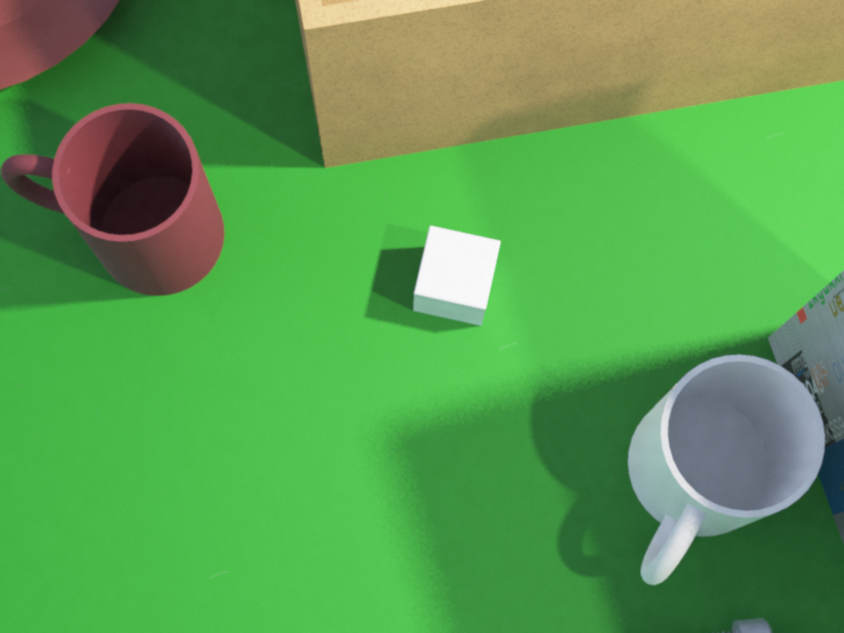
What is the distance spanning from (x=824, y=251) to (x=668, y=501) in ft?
0.588

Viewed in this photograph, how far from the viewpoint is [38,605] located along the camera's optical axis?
0.700 metres

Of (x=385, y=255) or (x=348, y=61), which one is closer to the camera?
(x=348, y=61)

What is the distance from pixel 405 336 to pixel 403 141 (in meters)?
0.103

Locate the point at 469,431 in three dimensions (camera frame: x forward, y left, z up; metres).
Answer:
(0.725, -0.024, -0.059)

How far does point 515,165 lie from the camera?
0.760 meters

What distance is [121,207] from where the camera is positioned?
2.451ft

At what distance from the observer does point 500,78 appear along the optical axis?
2.243 ft

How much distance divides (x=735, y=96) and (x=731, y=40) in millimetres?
81

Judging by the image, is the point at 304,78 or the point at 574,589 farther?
the point at 304,78

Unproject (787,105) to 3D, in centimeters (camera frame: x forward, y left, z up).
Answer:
(77.1, -20.1, 11.6)

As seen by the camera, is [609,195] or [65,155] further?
[609,195]

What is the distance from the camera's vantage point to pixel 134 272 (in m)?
0.696

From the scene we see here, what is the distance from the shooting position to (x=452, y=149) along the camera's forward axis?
2.501 feet

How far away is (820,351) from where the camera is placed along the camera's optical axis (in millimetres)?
667

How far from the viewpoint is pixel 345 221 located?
0.751 metres

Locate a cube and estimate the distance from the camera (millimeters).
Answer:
[455,275], 707 millimeters

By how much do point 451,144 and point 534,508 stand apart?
201 millimetres
